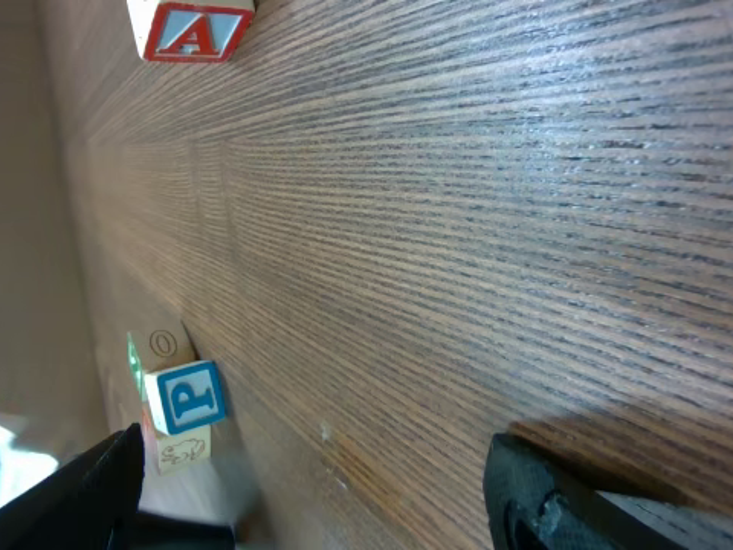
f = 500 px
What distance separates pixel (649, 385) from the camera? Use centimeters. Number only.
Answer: 7
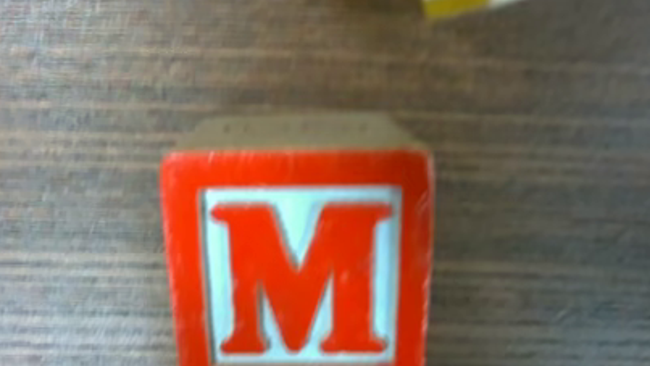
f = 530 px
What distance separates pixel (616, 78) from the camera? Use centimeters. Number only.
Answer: 9
